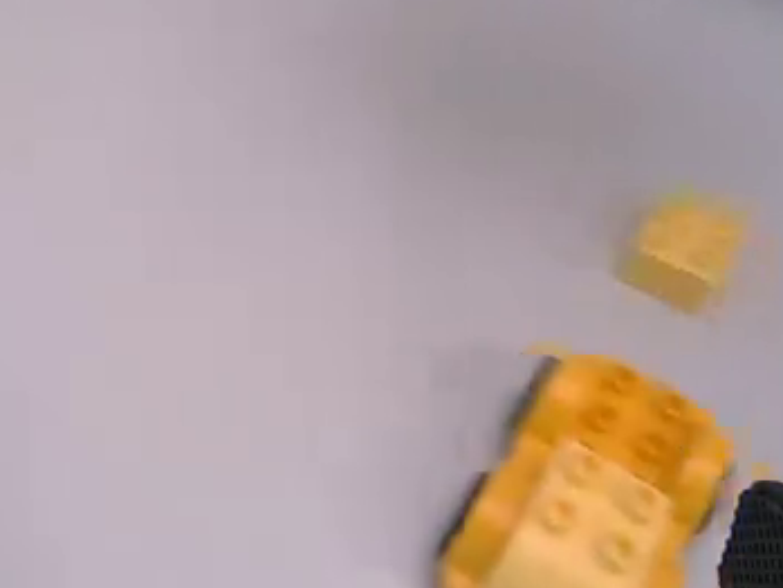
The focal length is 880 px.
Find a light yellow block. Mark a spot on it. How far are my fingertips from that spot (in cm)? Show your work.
Where the fingertips would meet: pixel (308, 537), depth ≈ 9.5 cm
Light yellow block: pixel (680, 254), depth ≈ 31.4 cm
Ahead = object depth - fingertip depth = 31.4 - 9.5 = 21.9 cm
Right of the fingertips ≈ 13.5 cm
Down from the fingertips ≈ -2.2 cm
Straight-line distance = √(ahead² + right² + down²) = √(21.9² + 13.5² + (-2.2)²) = 25.8 cm
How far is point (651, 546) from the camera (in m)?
0.223
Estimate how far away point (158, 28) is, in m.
0.409
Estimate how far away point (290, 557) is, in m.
0.252
